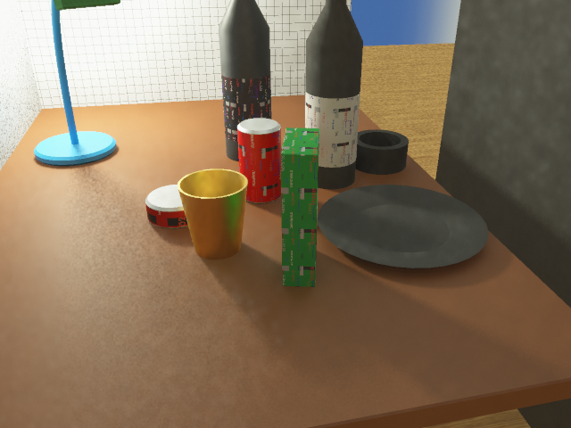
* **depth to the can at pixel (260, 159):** 79.2 cm
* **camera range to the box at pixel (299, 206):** 58.7 cm
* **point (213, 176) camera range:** 71.4 cm
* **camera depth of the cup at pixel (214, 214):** 65.1 cm
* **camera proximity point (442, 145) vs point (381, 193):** point (381, 193)
